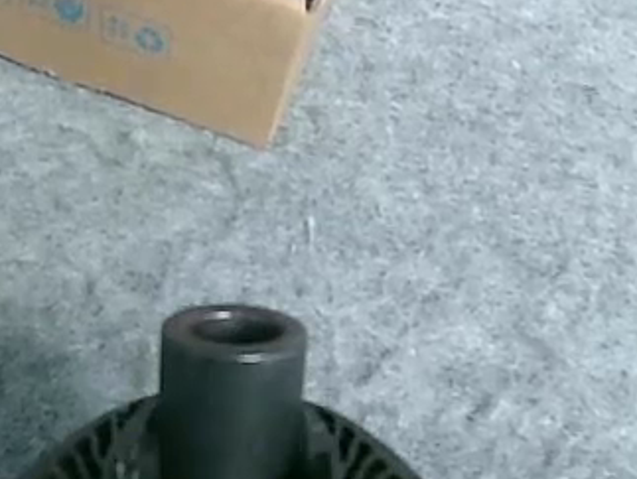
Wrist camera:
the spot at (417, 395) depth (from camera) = 21.4 cm
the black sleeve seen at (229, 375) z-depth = 11.0 cm
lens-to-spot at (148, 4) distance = 22.2 cm
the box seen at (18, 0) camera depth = 23.2 cm
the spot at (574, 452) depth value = 21.4 cm
